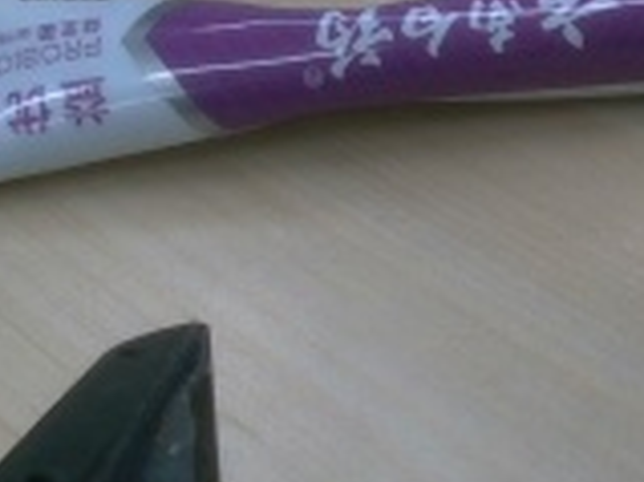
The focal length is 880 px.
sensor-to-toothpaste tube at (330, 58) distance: 159 millimeters
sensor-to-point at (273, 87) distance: 161 millimeters
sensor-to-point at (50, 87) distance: 163 millimeters
